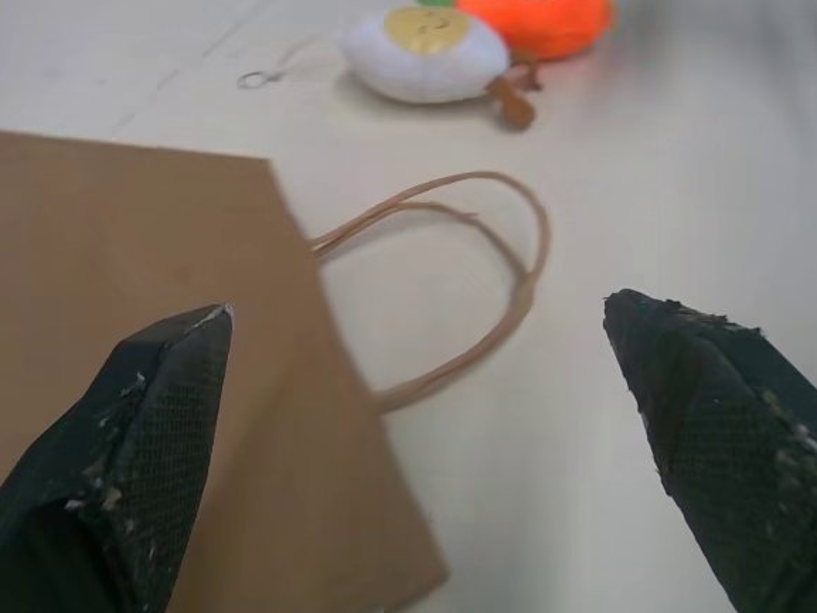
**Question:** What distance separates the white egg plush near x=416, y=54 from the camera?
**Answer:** ~289 millimeters.

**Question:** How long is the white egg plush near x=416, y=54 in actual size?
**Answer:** ~88 millimeters.

